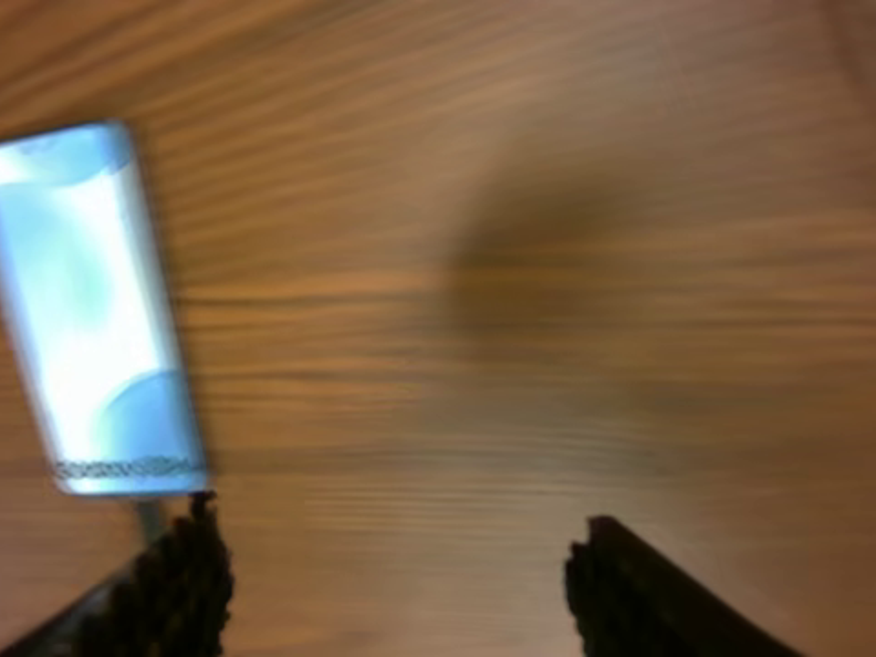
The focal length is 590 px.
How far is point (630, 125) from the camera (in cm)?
19.2
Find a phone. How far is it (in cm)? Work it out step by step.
Location: (50, 181)
Opposite edges: (39, 133), (123, 494)
Span in pixels = √((123 − 39)² + (494 − 133)²) = 371 px
Actual span ≈ 15.6 cm
Depth = focal length × actual span ÷ span in pixels = 590 × 15.6 ÷ 371 = 24.8 cm
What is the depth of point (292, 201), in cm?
22.3
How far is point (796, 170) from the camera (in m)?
0.18
